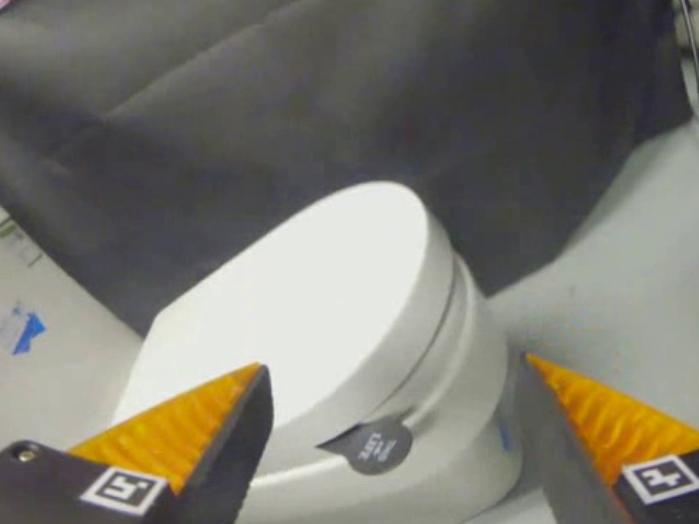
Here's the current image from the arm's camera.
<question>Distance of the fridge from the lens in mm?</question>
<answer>There isn't a fridge in this view.</answer>
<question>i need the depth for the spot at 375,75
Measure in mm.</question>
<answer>about 693 millimetres</answer>
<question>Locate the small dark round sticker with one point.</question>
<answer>379,442</answer>
